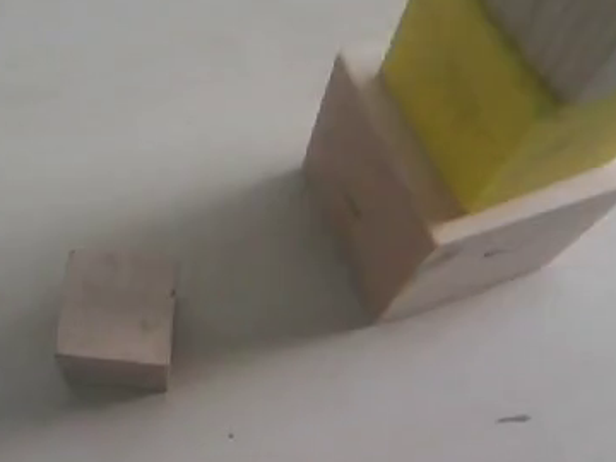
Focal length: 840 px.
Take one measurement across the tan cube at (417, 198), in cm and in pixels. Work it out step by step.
Actual size ≈ 10.4 cm
Edge pixels: (309, 153), (553, 256)
Size in pixels = √((553 − 309)² + (256 − 153)²) = 265 px
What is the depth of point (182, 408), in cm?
31.7
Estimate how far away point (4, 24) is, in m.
0.369
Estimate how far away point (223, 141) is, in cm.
36.0
